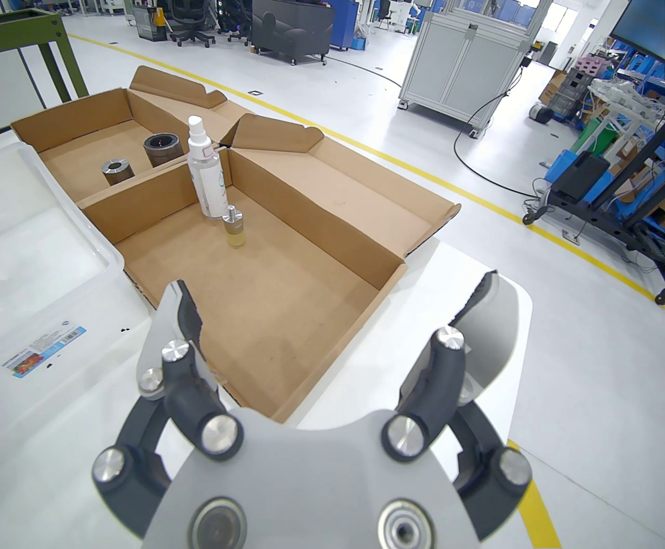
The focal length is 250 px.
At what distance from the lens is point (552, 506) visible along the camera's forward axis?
0.682 m

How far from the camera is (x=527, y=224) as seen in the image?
62.17 inches

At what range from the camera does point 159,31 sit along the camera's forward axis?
126.79 inches

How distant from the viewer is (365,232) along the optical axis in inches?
12.35

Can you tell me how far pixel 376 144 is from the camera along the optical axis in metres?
1.993

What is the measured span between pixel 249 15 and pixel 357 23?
2235 mm

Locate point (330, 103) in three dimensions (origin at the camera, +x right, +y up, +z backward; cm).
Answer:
(6.0, 160.6, -243.8)

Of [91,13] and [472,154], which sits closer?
[472,154]

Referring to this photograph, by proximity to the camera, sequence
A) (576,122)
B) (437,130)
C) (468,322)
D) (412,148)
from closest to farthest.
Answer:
(468,322) → (412,148) → (437,130) → (576,122)

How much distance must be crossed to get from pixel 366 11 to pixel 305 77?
11.372 ft

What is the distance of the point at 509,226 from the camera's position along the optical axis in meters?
1.558

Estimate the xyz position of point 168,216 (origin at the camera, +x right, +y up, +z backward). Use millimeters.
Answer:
(-237, 72, -373)

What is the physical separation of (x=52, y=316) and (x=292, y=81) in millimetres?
3287

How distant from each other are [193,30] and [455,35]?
11.546 feet

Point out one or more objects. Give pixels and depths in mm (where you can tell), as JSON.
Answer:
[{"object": "metal ring", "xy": [117, 171]}, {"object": "upright spray bottle", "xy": [205, 171], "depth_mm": 316}, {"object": "small capped bottle", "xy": [233, 228], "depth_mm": 330}, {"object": "dark cylinder", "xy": [161, 148], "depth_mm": 356}, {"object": "clear plastic tray", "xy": [51, 260]}]

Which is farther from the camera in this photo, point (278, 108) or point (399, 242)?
point (278, 108)

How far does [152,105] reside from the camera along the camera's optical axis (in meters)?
0.454

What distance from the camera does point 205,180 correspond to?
0.326 metres
